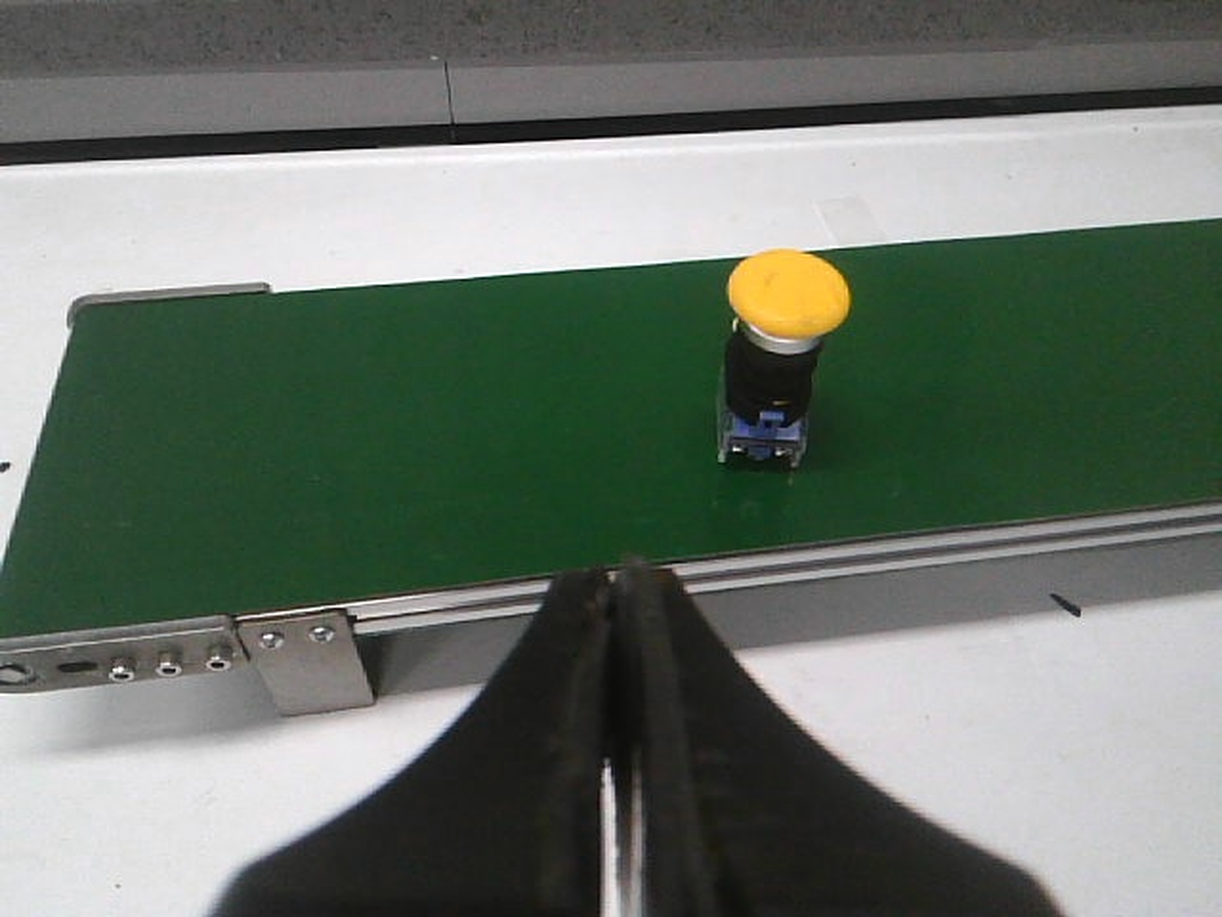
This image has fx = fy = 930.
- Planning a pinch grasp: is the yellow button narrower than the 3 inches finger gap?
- yep
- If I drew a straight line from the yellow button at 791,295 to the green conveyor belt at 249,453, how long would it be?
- 8 inches
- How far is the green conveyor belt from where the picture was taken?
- 13 inches
